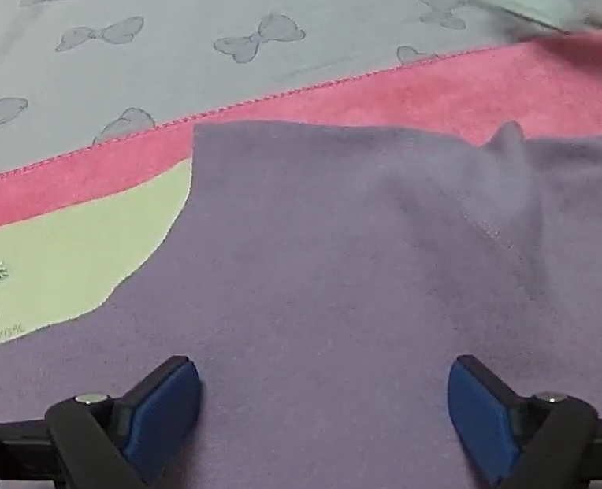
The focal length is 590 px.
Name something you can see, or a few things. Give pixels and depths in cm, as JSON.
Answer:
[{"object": "purple bow-print sheet", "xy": [87, 21], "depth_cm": 33.5}, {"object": "pink towel", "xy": [561, 68], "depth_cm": 29.9}, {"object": "lilac garment", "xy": [365, 273], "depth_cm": 17.4}]

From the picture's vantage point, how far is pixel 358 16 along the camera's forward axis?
338mm

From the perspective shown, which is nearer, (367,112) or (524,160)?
(524,160)

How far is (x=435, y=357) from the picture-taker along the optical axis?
0.507 ft

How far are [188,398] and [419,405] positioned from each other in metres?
0.057

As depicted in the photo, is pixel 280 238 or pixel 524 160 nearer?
pixel 280 238

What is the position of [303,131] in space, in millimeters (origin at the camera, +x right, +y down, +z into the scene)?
(1, -44, 226)

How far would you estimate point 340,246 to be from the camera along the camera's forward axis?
0.182 meters

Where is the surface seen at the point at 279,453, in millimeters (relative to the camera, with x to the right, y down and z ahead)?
(-5, 49, 131)

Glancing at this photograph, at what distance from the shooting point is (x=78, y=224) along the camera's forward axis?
0.646ft

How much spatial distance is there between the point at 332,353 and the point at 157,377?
0.155 ft

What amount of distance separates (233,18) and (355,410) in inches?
10.44

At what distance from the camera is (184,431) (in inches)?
5.17

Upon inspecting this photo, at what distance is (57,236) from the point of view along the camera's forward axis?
192 mm

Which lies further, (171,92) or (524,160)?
(171,92)

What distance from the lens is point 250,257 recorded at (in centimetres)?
18.2

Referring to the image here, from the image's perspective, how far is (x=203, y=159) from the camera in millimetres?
216
